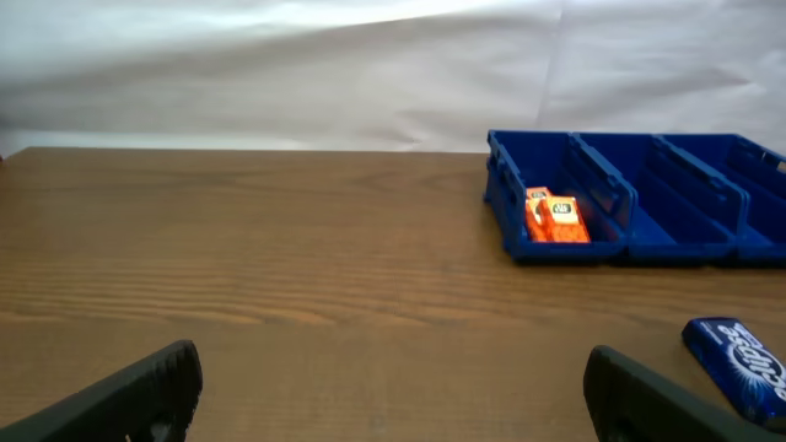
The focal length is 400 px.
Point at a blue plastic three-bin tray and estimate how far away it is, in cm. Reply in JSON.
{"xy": [680, 194], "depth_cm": 41.1}
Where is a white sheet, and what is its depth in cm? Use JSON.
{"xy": [211, 74], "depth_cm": 53.6}
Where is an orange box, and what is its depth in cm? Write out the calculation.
Position in the image: (563, 222)
Edge pixels: (542, 219), (582, 219)
Apparent size = 582 - 542 = 40 px
Actual size ~ 3.7 cm
Depth = focal length * actual size / apparent size = 400 * 3.7 / 40 = 37.0 cm
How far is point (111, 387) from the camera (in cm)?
7.4
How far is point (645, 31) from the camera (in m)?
0.504
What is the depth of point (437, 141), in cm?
58.5
